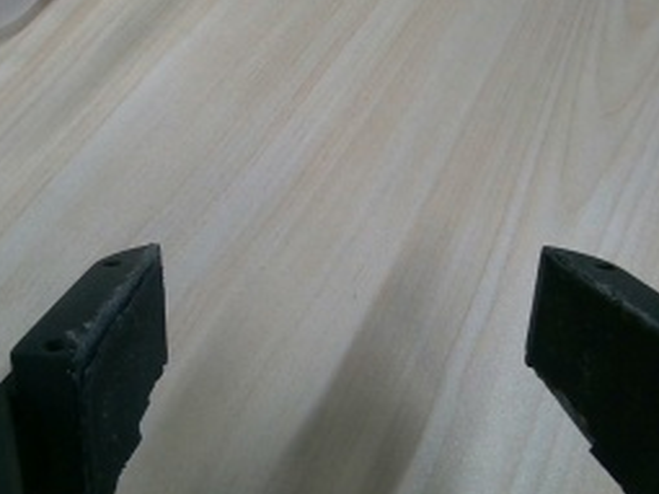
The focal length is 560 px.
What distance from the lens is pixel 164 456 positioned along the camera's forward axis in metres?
0.116

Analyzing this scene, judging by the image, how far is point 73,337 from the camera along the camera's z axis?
0.219 ft

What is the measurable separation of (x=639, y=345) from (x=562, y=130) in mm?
117

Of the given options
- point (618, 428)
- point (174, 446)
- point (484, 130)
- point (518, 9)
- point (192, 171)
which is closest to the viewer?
point (618, 428)

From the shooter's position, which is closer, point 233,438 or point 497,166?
point 233,438

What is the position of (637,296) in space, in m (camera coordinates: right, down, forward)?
(0.040, 0.006, 0.076)

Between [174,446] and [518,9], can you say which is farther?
[518,9]

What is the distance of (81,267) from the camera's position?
12.8cm

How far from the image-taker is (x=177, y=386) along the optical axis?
0.122 m

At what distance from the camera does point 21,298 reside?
12.2cm

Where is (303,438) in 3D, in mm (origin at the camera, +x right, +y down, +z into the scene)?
(-6, 42, 123)

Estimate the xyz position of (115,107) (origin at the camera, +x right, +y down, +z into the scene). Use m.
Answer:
(-0.057, -0.037, 0.146)

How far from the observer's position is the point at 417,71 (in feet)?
0.561

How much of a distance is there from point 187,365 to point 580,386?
0.080 metres

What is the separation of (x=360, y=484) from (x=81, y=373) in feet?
0.253

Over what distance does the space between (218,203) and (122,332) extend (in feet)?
0.226

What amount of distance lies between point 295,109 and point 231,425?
3.38 inches

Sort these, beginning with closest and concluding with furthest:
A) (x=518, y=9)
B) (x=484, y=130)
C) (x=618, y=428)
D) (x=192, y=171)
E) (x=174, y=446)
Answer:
(x=618, y=428)
(x=174, y=446)
(x=192, y=171)
(x=484, y=130)
(x=518, y=9)

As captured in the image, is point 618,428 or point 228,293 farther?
point 228,293

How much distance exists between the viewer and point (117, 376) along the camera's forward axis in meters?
0.075

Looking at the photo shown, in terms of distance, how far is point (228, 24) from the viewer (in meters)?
0.164

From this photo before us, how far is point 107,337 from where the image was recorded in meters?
0.071

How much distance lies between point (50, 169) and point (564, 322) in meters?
0.120
